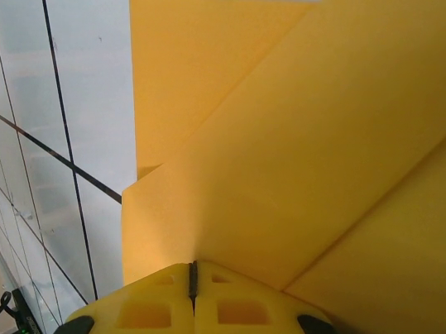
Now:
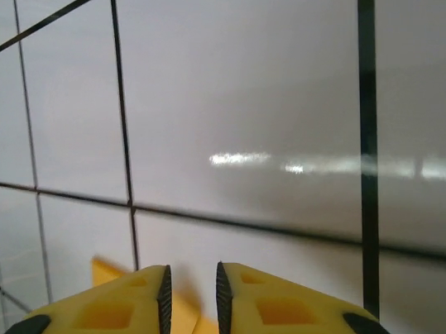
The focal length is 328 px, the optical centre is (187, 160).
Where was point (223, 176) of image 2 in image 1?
out of view
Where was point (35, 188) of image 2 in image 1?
out of view
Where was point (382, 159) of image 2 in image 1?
out of view
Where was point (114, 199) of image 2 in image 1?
out of view
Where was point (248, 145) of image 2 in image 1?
out of view
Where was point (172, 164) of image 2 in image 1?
out of view
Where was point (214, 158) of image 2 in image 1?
out of view
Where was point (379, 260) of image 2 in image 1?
out of view
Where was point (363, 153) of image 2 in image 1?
out of view
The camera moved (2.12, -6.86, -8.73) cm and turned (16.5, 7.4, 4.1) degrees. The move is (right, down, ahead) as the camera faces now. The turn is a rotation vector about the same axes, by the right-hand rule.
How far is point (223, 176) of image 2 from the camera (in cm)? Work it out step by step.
In image 1: out of view, so can't triangulate
Depth by eye ≈ 11.6 cm
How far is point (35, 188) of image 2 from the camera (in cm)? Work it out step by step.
In image 1: out of view, so can't triangulate
Depth by eye ≈ 21.9 cm
